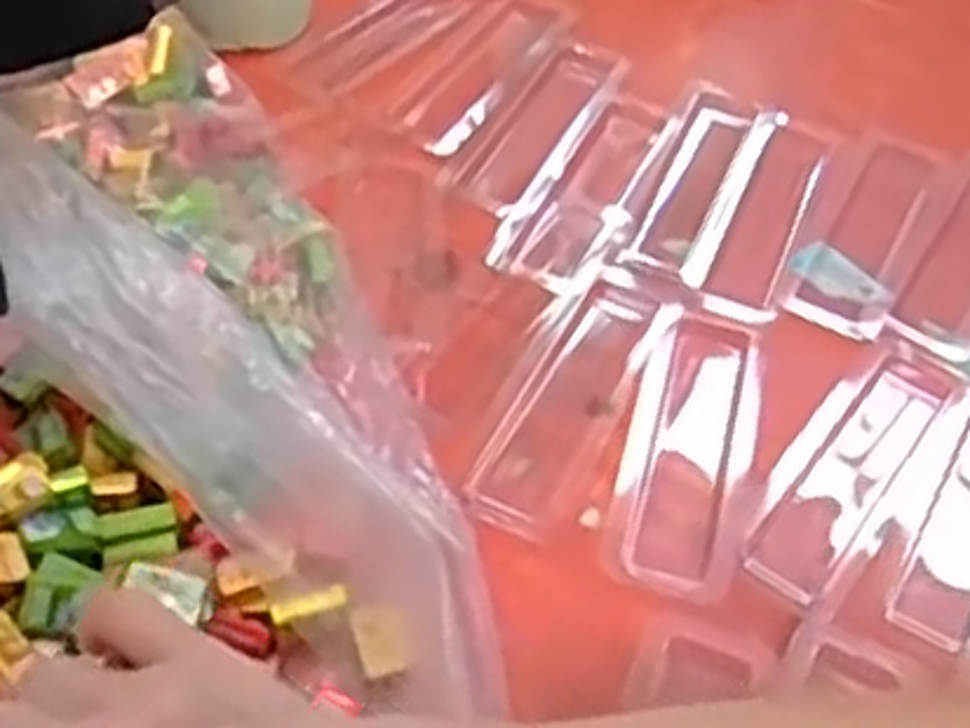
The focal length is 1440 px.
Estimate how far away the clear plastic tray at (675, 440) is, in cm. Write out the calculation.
Endpoints: (712, 317), (660, 593)
Physical span: about 10.7 cm
Span in pixels = sqrt((712 - 660)^2 + (593 - 317)^2) = 281 px
Distance from the camera = focal length * physical span / span in pixels = 1440 * 10.7 / 281 = 54.8 cm
